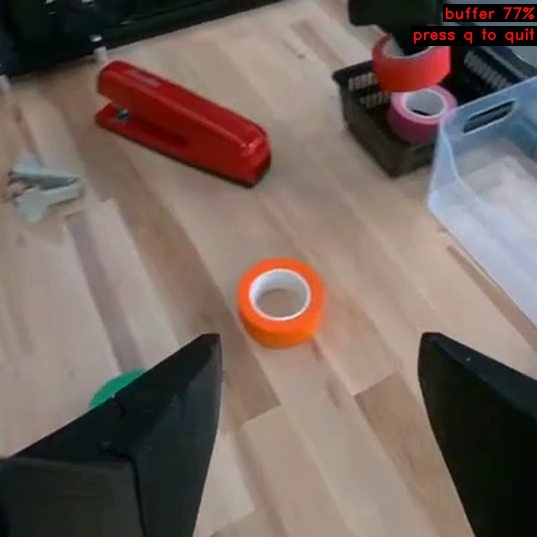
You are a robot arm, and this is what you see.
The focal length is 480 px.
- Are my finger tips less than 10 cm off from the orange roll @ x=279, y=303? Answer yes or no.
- no
